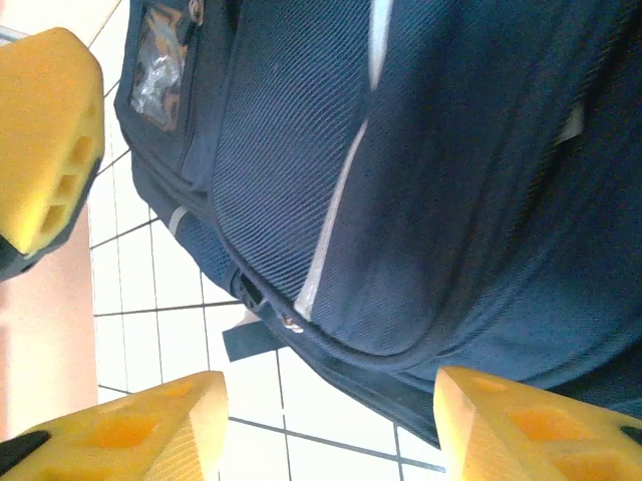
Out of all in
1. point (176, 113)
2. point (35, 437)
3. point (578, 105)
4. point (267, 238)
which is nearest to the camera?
point (35, 437)

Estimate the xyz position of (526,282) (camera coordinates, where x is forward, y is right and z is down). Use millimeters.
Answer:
(116, 60, 11)

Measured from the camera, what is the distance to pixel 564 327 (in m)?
0.113

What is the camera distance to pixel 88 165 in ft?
0.421

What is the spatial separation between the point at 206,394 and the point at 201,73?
21.3cm

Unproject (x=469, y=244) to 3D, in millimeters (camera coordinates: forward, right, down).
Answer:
(117, 44, 0)

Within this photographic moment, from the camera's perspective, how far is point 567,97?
100 mm

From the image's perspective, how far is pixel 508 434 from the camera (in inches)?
2.41

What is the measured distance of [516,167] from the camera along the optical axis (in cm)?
10.7

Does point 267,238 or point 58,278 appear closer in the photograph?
point 267,238

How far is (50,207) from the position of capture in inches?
4.73

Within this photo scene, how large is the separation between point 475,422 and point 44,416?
26.97 inches

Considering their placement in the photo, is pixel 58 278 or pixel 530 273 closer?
pixel 530 273

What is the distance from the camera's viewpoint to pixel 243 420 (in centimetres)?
33.2

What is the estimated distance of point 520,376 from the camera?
129 mm

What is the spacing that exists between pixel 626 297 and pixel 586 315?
1.1 centimetres

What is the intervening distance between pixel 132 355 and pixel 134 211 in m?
0.177
